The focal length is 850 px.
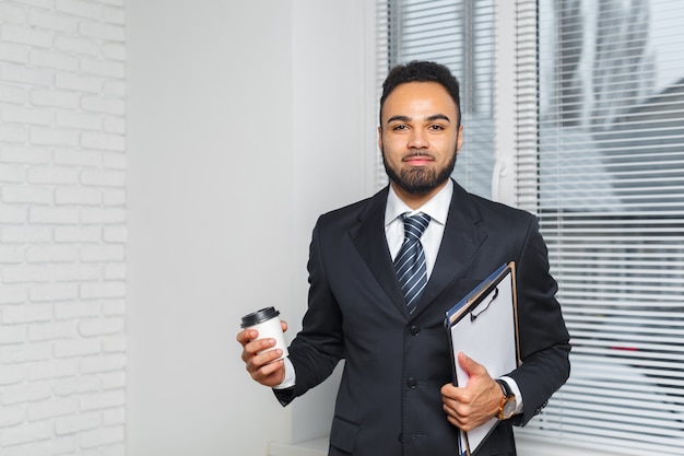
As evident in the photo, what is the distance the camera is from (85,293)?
10.5 feet

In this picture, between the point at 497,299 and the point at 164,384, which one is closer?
the point at 497,299

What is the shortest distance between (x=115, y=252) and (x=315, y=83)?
107 cm

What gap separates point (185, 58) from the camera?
3.15 metres

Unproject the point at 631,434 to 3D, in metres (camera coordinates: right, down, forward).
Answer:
(0.85, 0.60, 2.49)

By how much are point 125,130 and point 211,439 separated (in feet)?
4.08

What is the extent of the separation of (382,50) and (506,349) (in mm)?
1452

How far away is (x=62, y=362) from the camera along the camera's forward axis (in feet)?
10.3

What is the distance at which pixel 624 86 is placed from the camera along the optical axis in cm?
256

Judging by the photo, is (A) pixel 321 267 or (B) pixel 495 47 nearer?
(A) pixel 321 267

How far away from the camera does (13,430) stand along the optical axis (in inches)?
117

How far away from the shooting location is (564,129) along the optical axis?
2670 millimetres

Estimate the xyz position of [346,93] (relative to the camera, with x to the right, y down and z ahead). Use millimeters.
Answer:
(17, -475, 3012)

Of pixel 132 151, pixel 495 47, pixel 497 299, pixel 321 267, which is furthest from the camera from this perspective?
pixel 132 151

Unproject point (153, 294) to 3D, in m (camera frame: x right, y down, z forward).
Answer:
(-0.72, 0.25, 3.25)

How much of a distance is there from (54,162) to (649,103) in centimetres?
205

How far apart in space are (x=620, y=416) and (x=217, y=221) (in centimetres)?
148

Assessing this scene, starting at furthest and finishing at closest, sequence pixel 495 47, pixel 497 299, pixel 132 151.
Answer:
pixel 132 151
pixel 495 47
pixel 497 299

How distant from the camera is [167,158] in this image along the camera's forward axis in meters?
3.21

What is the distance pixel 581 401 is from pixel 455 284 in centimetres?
87

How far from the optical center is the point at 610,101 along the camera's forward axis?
2.58 metres

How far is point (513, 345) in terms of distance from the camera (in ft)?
6.47

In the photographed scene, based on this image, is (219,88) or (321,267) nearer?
(321,267)
